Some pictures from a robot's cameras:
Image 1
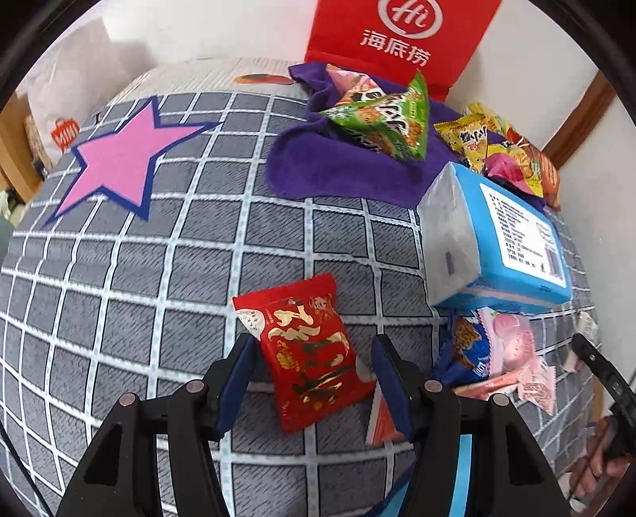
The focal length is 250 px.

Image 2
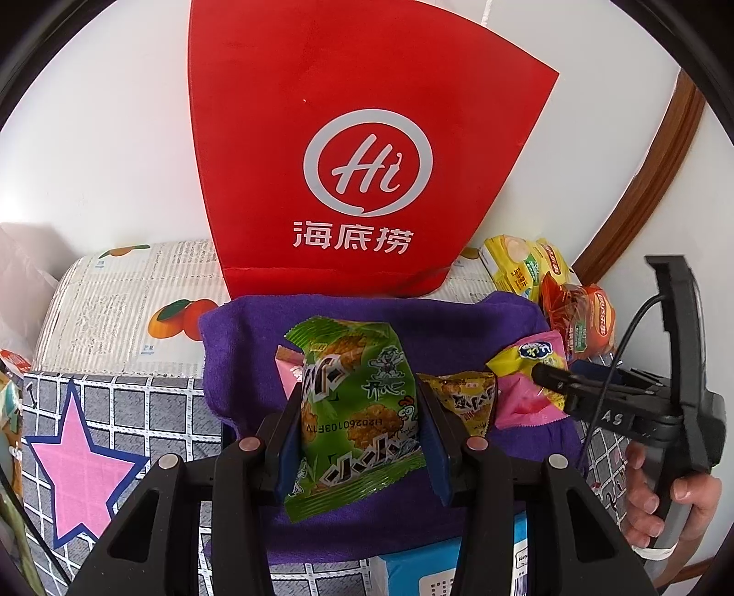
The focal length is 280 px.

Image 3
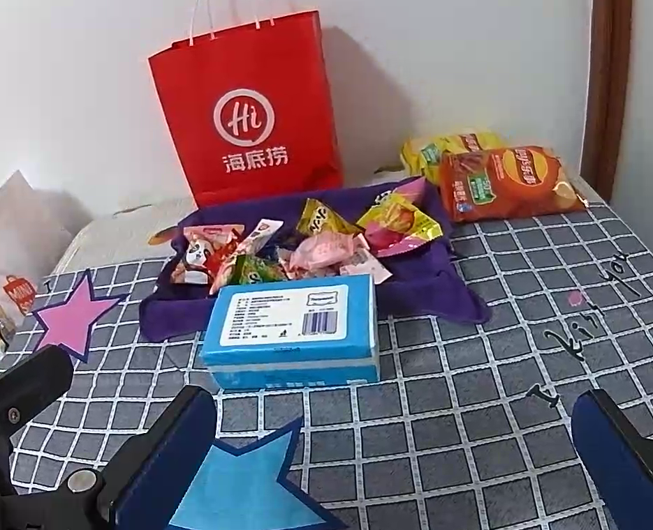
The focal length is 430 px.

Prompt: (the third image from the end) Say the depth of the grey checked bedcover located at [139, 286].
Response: 117 millimeters.

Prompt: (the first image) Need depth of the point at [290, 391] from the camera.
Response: 102 millimeters.

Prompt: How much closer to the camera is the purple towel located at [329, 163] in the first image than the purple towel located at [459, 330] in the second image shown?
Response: 131 millimeters.

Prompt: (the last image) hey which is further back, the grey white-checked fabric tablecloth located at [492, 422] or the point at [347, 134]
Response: The point at [347, 134].

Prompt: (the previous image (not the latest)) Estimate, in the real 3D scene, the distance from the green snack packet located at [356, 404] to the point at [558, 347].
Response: 247 millimeters.

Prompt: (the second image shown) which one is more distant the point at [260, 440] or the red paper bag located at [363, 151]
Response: The red paper bag located at [363, 151].

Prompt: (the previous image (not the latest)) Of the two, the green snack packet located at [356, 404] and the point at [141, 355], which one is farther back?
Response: The point at [141, 355].

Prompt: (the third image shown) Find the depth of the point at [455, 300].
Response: 410 millimeters.

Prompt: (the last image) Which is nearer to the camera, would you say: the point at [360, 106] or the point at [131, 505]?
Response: The point at [131, 505].

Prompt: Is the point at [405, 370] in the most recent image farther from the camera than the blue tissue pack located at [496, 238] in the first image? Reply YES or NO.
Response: YES.

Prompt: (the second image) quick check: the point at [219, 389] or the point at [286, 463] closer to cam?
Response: The point at [286, 463].

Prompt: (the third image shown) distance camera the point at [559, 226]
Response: 497 millimeters.

